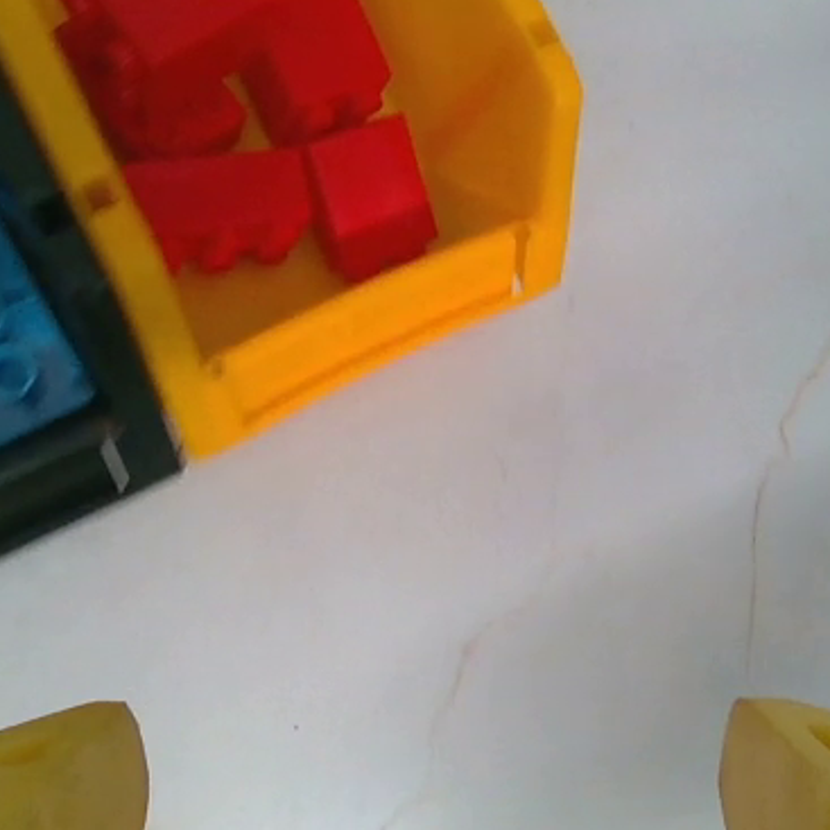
Which sideways direction should the gripper take to line up with the yellow-orange container at (372, 329)?
a: right
b: left
Answer:
b
would the gripper's fingertips end up beyond the yellow-orange container at (372, 329) after going 75mm forward?
a: No
b: Yes
Answer:
a
